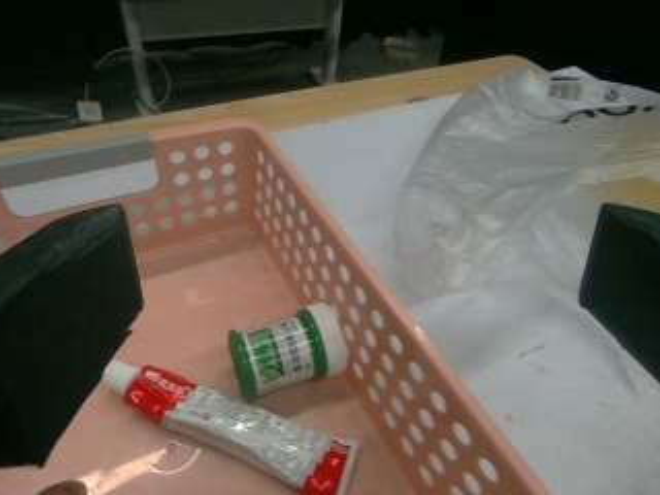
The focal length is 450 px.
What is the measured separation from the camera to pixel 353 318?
22.7 centimetres

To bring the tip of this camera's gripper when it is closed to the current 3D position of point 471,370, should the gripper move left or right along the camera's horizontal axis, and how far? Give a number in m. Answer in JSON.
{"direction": "right", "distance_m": 0.080}

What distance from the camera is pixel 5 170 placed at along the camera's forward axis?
0.23 meters

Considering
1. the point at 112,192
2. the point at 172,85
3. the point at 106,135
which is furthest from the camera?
the point at 172,85

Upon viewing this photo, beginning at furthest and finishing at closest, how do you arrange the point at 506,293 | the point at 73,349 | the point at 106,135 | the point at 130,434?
the point at 106,135
the point at 506,293
the point at 130,434
the point at 73,349

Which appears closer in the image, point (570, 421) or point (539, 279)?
point (570, 421)

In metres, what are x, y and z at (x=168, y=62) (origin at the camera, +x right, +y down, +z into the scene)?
(-0.577, -0.659, 1.603)

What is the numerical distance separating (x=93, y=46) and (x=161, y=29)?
225 mm

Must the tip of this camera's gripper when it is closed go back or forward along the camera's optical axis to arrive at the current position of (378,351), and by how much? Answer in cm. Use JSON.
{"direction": "forward", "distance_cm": 10.4}

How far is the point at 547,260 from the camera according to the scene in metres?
0.34

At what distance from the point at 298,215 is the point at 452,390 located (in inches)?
5.03

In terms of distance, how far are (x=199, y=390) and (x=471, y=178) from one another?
0.28m

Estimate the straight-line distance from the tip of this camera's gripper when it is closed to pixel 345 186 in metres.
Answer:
0.28

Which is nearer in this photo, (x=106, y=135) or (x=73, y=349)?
(x=73, y=349)

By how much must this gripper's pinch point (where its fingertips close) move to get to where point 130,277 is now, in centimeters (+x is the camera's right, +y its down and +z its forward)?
(-4.2, 1.0, -2.7)

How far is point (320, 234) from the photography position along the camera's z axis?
9.27 inches

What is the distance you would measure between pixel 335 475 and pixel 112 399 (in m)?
0.12

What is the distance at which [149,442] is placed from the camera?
22.3 centimetres

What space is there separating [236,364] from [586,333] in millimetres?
233

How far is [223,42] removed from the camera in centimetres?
166.6

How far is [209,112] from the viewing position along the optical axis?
0.47 meters

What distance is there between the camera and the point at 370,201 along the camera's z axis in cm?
36.8

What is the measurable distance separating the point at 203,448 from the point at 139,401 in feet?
0.13

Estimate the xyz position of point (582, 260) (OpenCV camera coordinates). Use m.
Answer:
(0.197, 0.010, 0.344)

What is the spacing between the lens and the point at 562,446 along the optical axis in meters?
0.24

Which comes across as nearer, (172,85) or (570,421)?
(570,421)

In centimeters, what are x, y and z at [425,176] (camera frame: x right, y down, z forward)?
(8.3, -6.1, 38.5)
